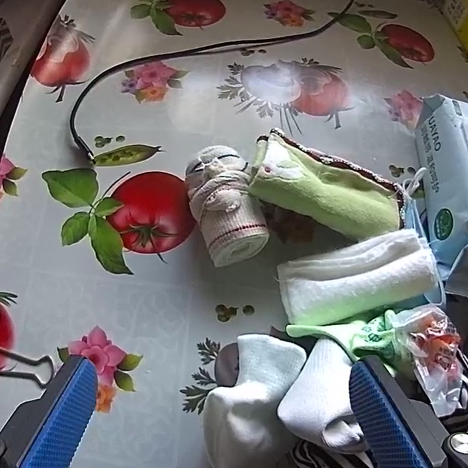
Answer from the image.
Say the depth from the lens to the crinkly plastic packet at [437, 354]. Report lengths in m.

Estimated at 0.209 metres.

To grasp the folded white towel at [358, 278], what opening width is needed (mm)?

Maybe 44 millimetres.

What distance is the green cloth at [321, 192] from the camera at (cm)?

25.7 centimetres from the camera.

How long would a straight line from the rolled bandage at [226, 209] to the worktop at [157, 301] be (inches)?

Around 3.1 inches, point to point.

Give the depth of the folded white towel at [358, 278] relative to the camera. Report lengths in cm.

24.7 centimetres, roughly.

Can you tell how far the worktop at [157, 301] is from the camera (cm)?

Roughly 27.5 centimetres.

